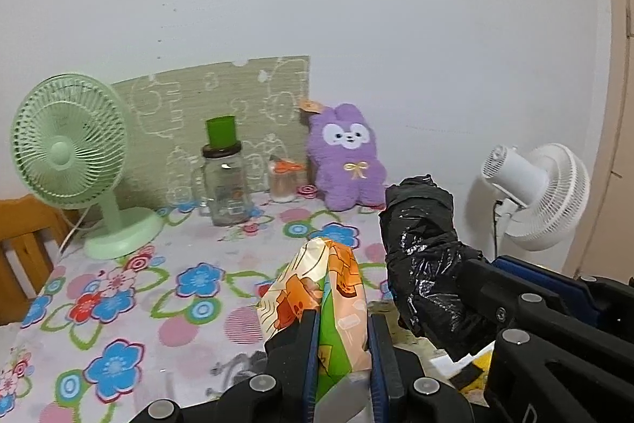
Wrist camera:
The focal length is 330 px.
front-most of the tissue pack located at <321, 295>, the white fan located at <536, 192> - The tissue pack.
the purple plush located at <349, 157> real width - 13.7 cm.
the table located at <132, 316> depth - 36.6 cm.
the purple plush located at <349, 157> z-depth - 59.8 cm.
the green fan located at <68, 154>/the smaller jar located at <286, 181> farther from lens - The smaller jar.
